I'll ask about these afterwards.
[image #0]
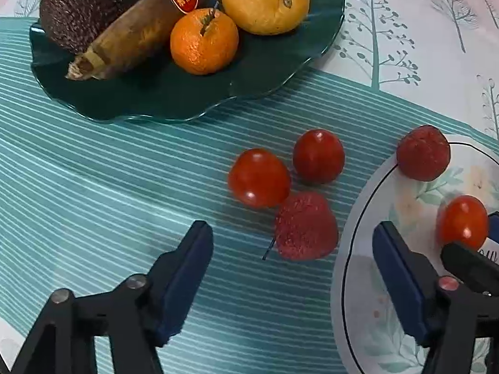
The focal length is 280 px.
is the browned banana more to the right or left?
left
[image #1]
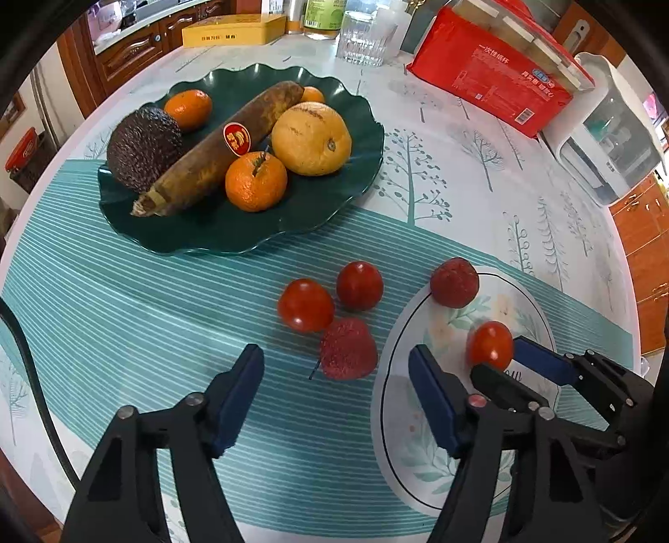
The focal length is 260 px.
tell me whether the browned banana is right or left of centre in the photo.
left
